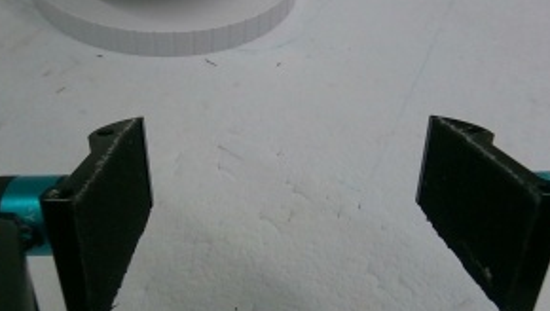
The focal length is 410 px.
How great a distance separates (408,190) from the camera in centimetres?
18.0

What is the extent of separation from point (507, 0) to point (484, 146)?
0.870 feet

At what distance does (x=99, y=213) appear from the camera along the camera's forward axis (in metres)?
0.080

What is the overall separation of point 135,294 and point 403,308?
0.093 meters

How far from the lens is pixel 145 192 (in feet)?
0.363

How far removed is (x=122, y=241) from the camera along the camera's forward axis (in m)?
0.090

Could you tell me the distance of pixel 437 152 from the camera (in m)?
0.107

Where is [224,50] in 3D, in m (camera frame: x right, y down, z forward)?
(-0.028, -0.058, 0.228)

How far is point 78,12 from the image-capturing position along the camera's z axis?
0.212 meters

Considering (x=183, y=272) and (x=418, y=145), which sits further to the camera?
(x=418, y=145)

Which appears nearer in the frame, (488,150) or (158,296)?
(488,150)

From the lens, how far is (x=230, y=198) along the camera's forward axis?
6.53 inches

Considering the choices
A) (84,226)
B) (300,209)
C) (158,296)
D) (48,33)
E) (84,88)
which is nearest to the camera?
(84,226)

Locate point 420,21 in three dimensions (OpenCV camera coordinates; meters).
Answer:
(0.092, -0.085, 0.271)

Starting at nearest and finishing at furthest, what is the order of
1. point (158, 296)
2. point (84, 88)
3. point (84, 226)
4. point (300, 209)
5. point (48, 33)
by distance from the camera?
point (84, 226), point (158, 296), point (300, 209), point (84, 88), point (48, 33)

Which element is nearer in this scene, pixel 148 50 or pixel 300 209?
pixel 300 209

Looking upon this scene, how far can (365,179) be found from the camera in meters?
0.181

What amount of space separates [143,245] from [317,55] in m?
0.143

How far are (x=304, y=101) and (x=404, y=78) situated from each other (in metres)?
0.063

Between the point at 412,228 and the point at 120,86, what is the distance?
148 millimetres

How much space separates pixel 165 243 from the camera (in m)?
0.150

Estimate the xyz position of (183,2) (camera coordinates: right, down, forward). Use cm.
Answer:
(-5.1, -8.5, 22.9)

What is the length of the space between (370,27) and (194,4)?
0.355 ft
